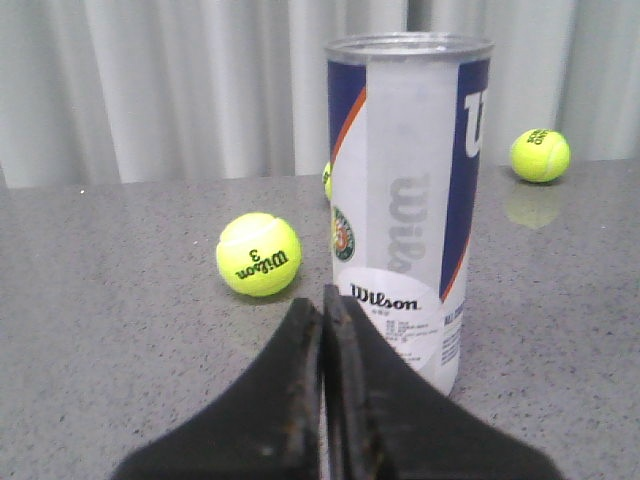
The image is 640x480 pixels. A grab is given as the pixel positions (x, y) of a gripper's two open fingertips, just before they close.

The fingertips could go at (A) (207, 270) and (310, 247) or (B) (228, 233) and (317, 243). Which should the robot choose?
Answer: A

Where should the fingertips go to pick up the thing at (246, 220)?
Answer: [[205, 260], [313, 255]]

